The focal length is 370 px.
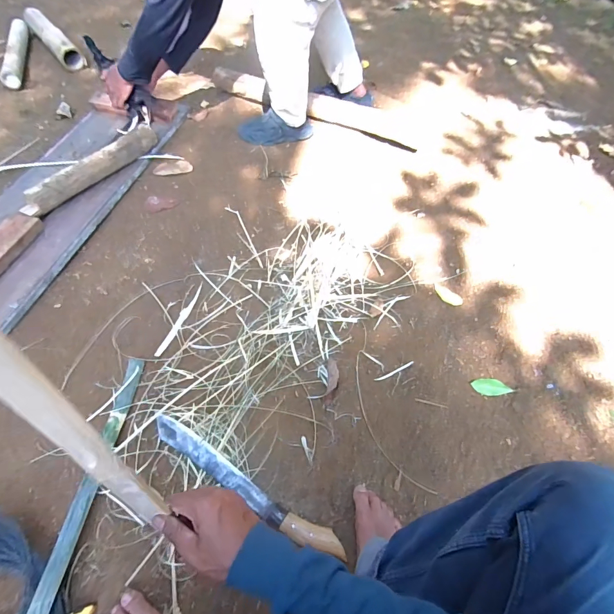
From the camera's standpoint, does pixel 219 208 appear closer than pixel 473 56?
Yes

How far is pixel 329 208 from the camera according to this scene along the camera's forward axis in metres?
1.134

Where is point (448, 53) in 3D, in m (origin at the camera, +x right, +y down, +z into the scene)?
(0.729, -1.301, 1.878)

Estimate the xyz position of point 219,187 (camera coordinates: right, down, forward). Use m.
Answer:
(-0.284, -0.386, 1.181)

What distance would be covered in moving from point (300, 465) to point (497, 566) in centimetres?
40.5

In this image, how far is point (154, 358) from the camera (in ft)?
2.728

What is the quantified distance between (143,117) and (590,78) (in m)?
2.113

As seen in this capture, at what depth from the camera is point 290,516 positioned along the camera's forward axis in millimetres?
655

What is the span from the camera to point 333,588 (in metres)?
0.353

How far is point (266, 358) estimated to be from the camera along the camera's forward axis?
836 mm

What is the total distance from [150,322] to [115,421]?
24.8cm

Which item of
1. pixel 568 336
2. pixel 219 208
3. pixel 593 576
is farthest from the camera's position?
pixel 219 208

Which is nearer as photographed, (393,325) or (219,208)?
(393,325)

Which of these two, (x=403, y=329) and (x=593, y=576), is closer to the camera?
(x=593, y=576)

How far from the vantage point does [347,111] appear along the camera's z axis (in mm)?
1411

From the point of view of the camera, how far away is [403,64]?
5.896ft

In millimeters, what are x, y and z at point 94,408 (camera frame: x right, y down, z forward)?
(-451, 215, 775)

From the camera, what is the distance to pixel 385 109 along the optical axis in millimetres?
1481

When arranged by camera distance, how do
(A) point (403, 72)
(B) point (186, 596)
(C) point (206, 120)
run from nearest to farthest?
1. (B) point (186, 596)
2. (C) point (206, 120)
3. (A) point (403, 72)

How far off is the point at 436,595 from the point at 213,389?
532 mm

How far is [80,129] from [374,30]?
1589 millimetres

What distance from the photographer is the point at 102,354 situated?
0.837m

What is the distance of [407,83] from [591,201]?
0.964 m
